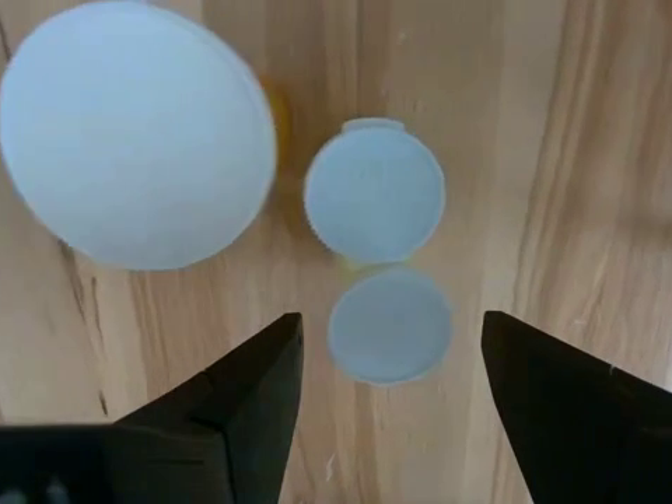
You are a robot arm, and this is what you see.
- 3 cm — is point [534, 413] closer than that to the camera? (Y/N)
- N
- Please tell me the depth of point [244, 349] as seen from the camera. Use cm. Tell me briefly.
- Roughly 8.5 cm from the viewpoint.
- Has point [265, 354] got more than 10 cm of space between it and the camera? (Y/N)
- N
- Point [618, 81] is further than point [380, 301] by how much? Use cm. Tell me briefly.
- Roughly 4.3 cm farther from the camera.
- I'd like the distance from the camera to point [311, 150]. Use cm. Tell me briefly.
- Somewhere near 14.3 cm.
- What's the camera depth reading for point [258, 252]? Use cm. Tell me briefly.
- Looks like 15.3 cm.
